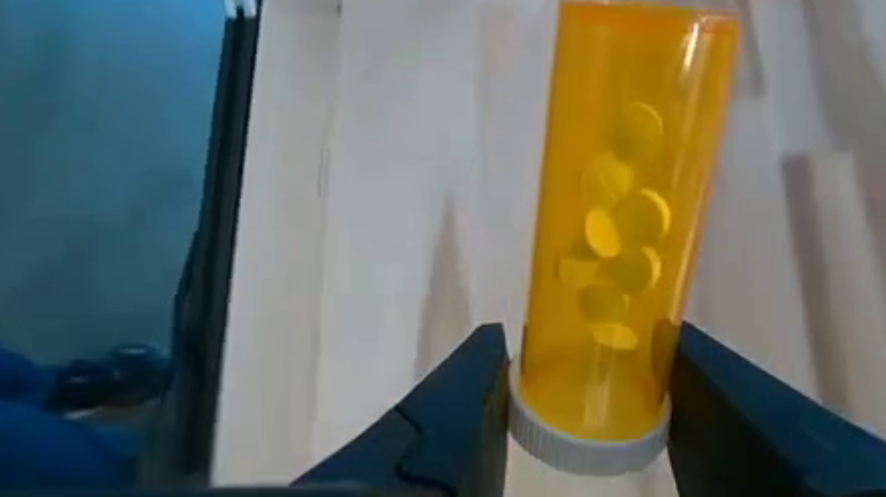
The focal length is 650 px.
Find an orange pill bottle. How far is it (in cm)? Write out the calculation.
Pixel: (620, 197)
Edge pixels: (588, 473), (652, 0)
Span in pixels = √((652 - 588)² + (473 - 0)²) = 477 px
True span ≈ 6.2 cm
Depth = focal length · true span / span in pixels = 650 · 6.2 / 477 = 8.4 cm
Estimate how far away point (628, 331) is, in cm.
8.6
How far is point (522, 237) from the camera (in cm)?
36.5
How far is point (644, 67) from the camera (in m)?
0.078
